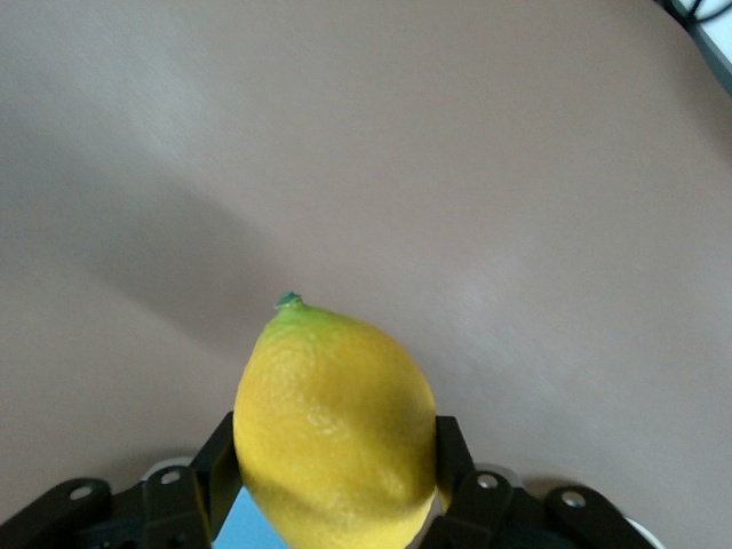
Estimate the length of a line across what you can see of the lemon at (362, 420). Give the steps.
Physical size: about 6.4 cm
Edges: (233, 420), (434, 420)
Size in the image = 434 - 233 = 201 px
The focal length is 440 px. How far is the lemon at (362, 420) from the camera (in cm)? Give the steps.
Depth = focal length * physical size / size in the image = 440 * 6.4 / 201 = 14.0 cm
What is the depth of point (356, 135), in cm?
26.4
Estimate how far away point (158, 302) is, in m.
0.257
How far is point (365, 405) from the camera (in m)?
0.133
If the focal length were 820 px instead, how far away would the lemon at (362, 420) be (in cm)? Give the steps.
Depth = focal length * physical size / size in the image = 820 * 6.4 / 201 = 26.1 cm
